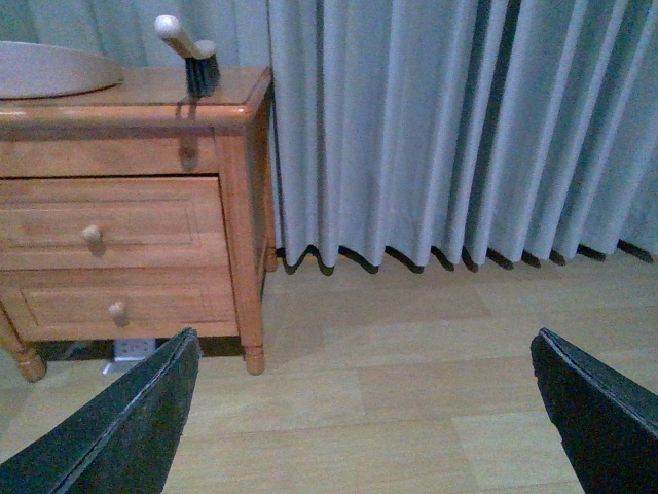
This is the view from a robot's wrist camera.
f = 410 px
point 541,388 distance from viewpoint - 9.7 centimetres
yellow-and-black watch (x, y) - no yellow-and-black watch visible
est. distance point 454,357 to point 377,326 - 18.3 centimetres
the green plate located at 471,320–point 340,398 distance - no green plate in view
